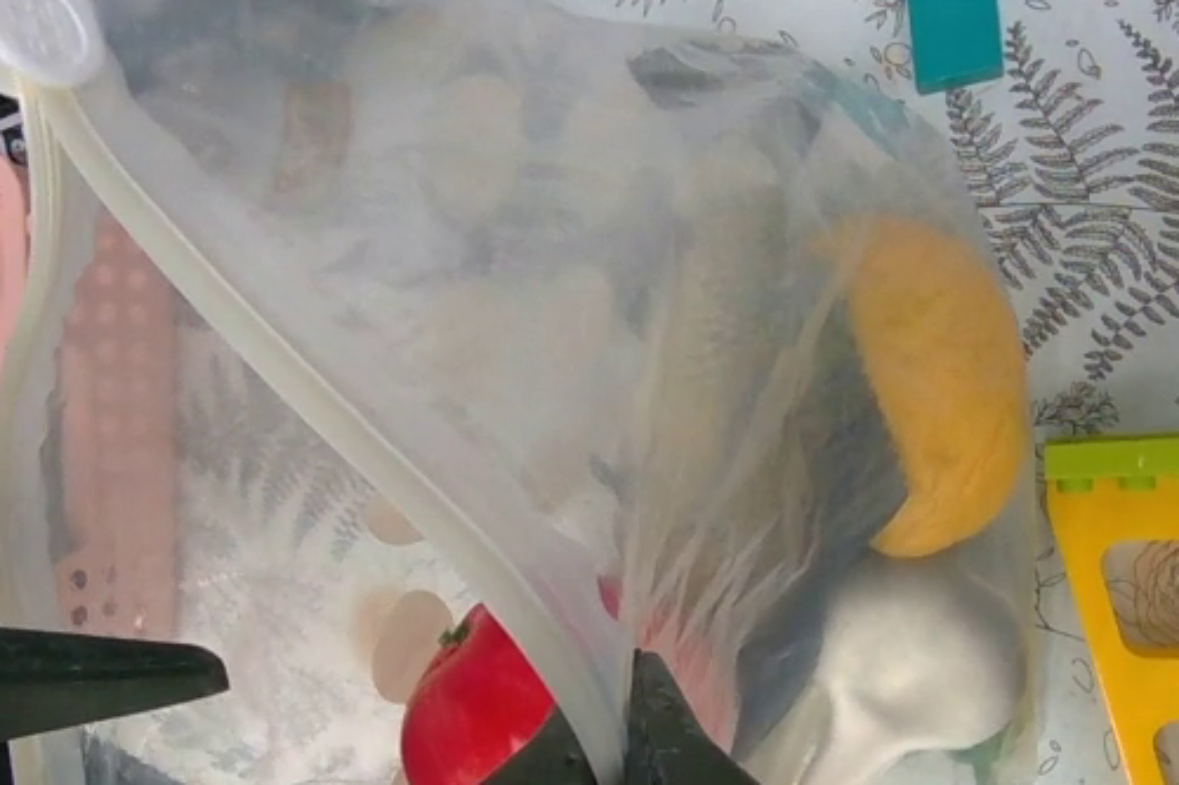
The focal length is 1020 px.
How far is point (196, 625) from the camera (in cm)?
45.3
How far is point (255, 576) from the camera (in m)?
0.43
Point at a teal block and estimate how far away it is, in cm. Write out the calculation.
Position in the image: (970, 38)
Edges: (912, 32), (999, 24)
Apparent span = √((999 − 912)² + (32 − 24)²) = 87 px
True span ≈ 2.4 cm
Depth = focal length × true span ÷ apparent span = 1020 × 2.4 ÷ 87 = 28.1 cm
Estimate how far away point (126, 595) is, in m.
0.44
